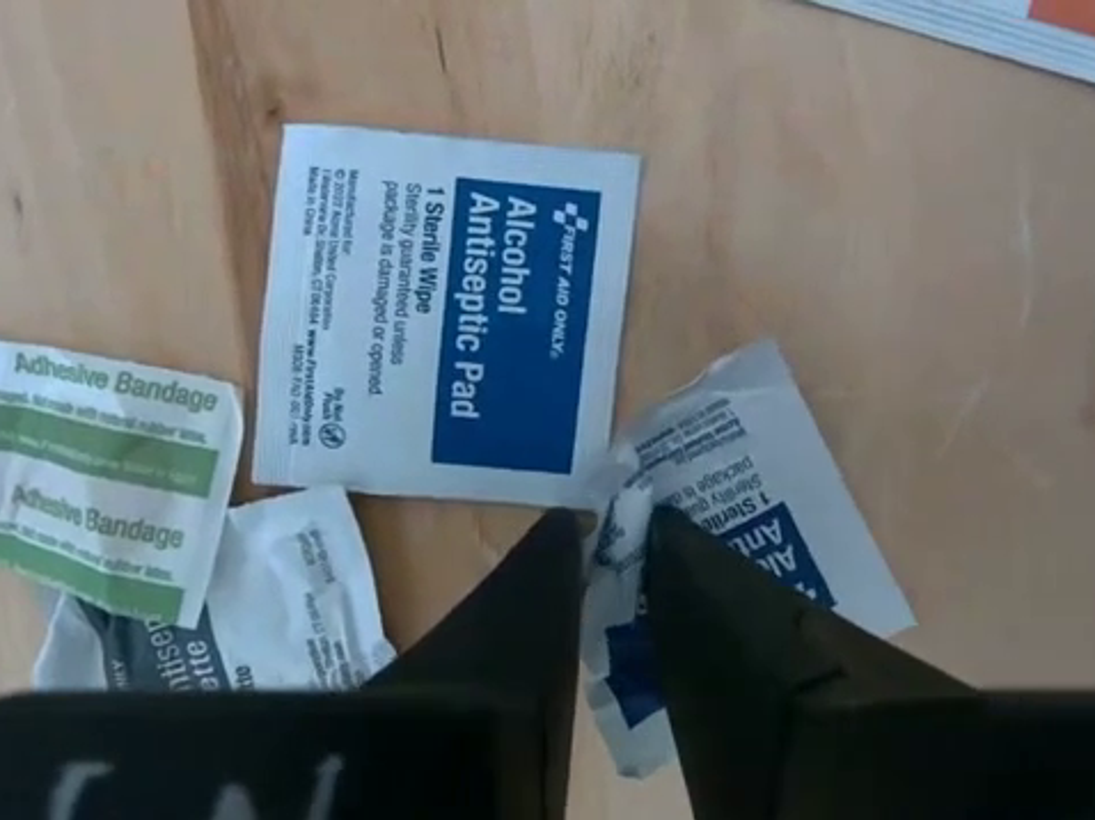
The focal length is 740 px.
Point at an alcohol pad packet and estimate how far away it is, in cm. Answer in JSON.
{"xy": [447, 259], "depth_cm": 10.2}
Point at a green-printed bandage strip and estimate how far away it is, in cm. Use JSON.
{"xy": [138, 459], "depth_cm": 10.7}
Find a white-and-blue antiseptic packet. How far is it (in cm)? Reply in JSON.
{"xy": [722, 456], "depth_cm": 10.5}
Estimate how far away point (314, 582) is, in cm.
10.9
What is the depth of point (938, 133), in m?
0.099
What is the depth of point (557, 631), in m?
0.070
